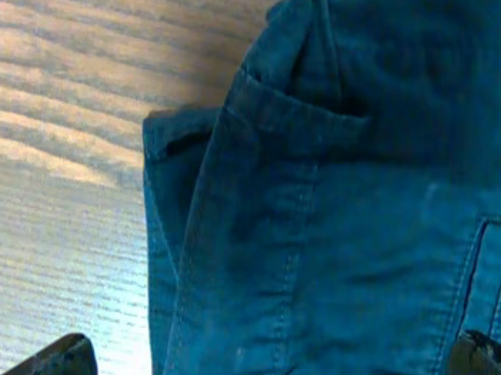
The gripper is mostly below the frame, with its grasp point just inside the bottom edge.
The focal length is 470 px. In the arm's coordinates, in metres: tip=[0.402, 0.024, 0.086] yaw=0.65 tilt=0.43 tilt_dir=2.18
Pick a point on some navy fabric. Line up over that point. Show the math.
Navy fabric: at (448, 176)
Where the gripper would land: (267, 284)
Offset right in the image ≈ 0.065 m
Offset up in the image ≈ 0.039 m
Image right, in the arm's axes = (cos(yaw), sin(yaw)) = (cos(0.65), sin(0.65)) = (0.796, 0.605)
Image up, in the arm's axes = (-sin(yaw), cos(yaw)) = (-0.605, 0.796)
Move = offset right × image right + offset up × image up = 0.065 × (0.796, 0.605) + 0.039 × (-0.605, 0.796) = (0.028, 0.070) m
Goal = tip + move = (0.402, 0.024) + (0.028, 0.070) = (0.430, 0.094) m
Length of the move = √(0.028² + 0.070²) = 0.075 m
Already lined up (within 0.02 m)? 0.075 ≥ 0.02, so no
